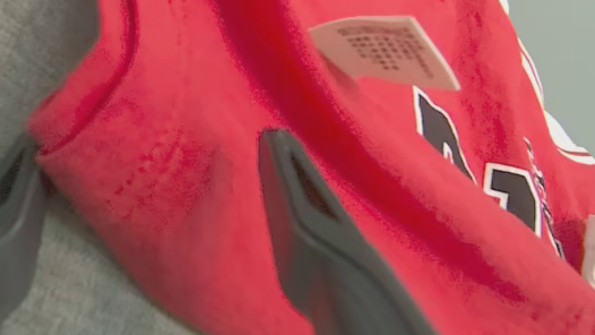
In terms of distance to the camera, which is greater: the point at (305, 230) or the point at (523, 293)?

the point at (523, 293)

depth of the point at (543, 139)
I need it in millimeters.

349 mm

depth check: the point at (403, 32) beyond the point at (221, 276)? (yes/no)

yes

